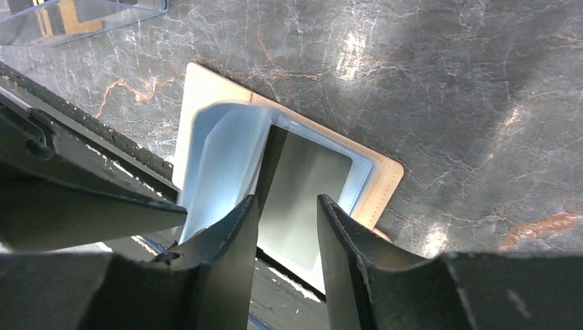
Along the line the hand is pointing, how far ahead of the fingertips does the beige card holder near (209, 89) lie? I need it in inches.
around 3.6 inches
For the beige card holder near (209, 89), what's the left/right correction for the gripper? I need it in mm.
left 55 millimetres
